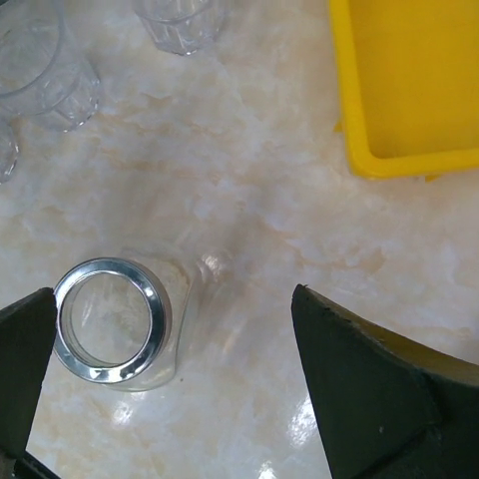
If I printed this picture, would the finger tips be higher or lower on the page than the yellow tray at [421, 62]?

lower

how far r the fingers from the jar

72 mm

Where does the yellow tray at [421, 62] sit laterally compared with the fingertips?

right: 186 mm

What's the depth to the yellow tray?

296 mm

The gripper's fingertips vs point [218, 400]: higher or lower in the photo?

higher

